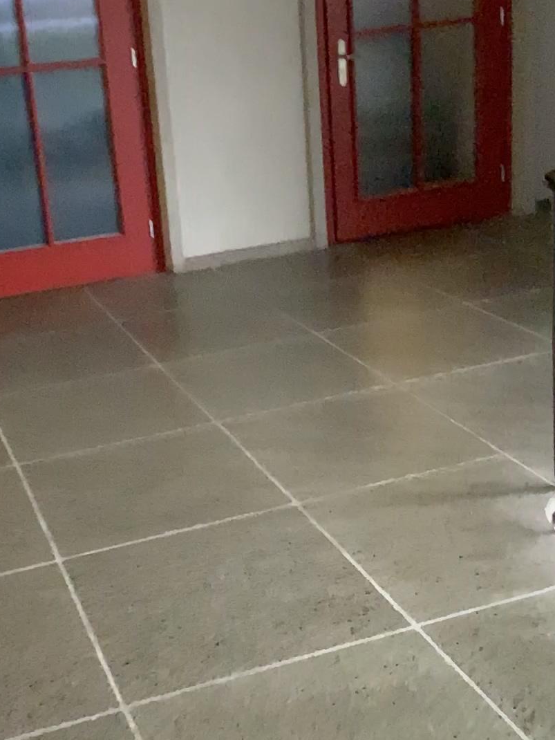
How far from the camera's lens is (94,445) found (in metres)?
3.61

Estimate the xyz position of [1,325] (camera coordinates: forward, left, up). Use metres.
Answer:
(4.89, 1.24, 0.20)

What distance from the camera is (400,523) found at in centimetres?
301

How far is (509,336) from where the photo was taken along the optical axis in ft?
14.4

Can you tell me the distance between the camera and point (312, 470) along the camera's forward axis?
335 cm

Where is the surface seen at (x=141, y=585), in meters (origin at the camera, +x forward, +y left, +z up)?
(2.79, 0.34, -0.54)

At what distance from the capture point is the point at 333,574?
110 inches

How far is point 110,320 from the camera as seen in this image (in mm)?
4863

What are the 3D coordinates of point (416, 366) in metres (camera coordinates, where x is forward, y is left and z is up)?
(4.12, -0.51, 0.01)

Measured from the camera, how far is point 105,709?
7.62ft

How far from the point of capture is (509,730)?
2.22 meters

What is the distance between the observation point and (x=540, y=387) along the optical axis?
12.8 ft
